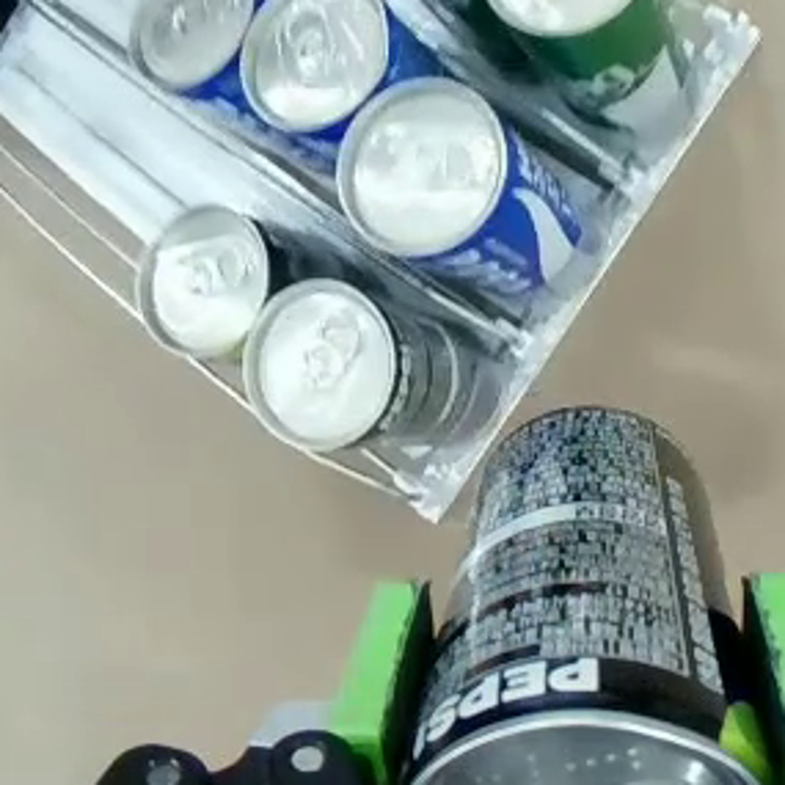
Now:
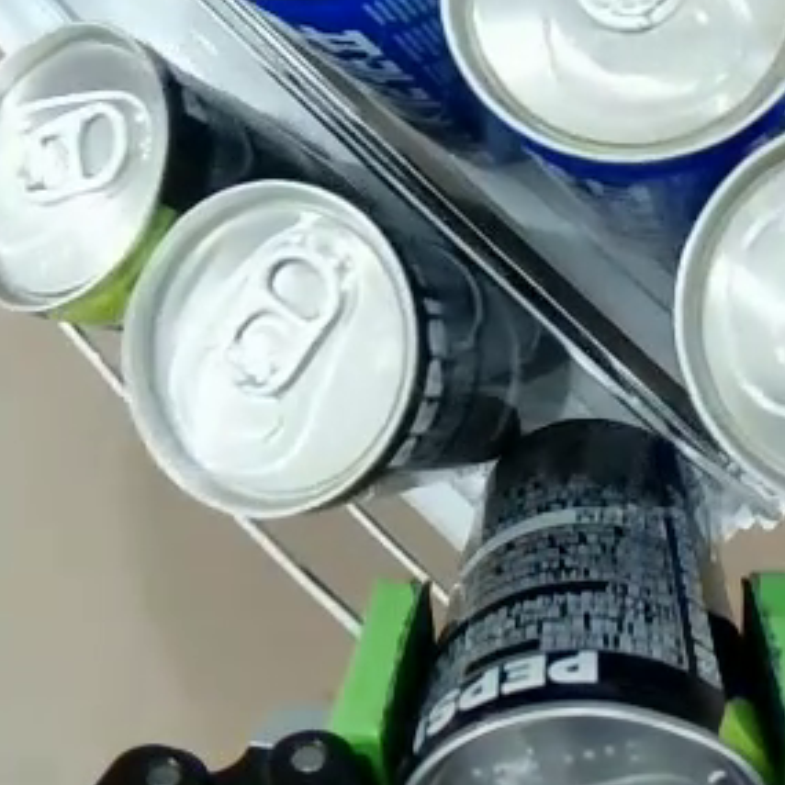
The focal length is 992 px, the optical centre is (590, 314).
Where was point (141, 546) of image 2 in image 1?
[179, 467]
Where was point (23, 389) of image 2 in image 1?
[96, 381]
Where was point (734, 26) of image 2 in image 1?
[356, 60]
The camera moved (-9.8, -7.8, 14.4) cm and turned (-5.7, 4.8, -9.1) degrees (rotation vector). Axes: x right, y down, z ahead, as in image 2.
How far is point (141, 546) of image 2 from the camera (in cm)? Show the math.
In image 1: (179, 467)
Lens distortion: too large to triangulate
Depth ≈ 28.5 cm
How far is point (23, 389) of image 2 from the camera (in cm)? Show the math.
In image 1: (96, 381)
Lens distortion: too large to triangulate
Depth ≈ 29.1 cm
